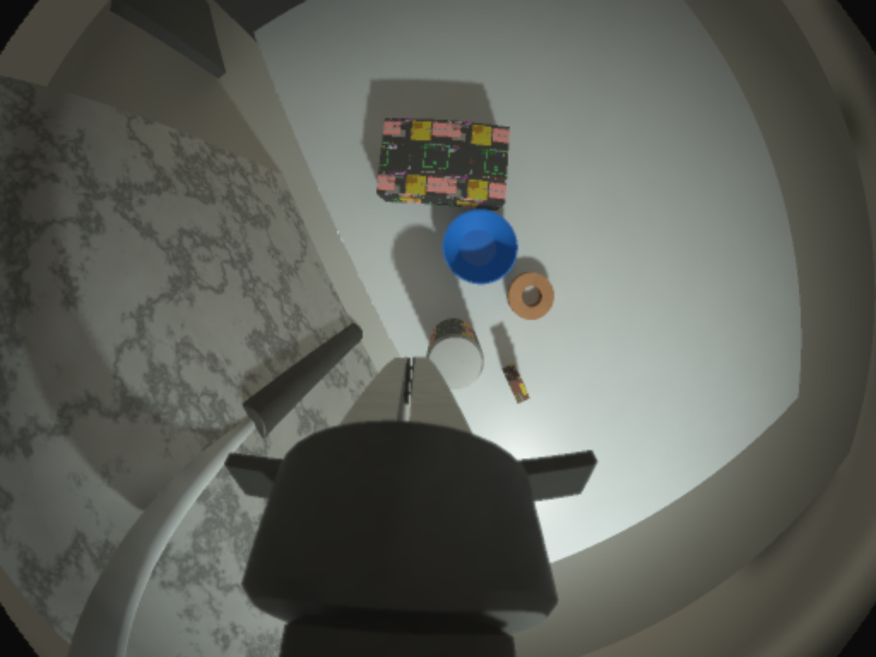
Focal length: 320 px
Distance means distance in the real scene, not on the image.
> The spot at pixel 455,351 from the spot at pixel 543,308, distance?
Approximately 0.168 m
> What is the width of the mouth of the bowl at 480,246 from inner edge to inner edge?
Approximately 0.102 m
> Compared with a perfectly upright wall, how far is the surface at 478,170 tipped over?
Approximately 90 degrees
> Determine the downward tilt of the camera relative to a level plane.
Approximately 78 degrees
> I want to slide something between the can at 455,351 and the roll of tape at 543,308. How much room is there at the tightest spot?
Approximately 0.066 m
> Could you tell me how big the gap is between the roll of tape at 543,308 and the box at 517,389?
Approximately 0.077 m
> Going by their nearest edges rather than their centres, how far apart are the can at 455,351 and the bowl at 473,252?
Approximately 0.059 m
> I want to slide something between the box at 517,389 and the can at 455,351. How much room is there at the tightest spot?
Approximately 0.054 m
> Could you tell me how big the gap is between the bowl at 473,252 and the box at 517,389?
Approximately 0.139 m
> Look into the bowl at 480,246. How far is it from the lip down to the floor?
Approximately 0.036 m
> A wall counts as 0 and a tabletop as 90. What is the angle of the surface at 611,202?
Approximately 90 degrees
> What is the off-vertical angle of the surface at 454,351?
Approximately 90 degrees
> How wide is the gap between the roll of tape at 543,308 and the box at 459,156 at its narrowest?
Approximately 0.103 m
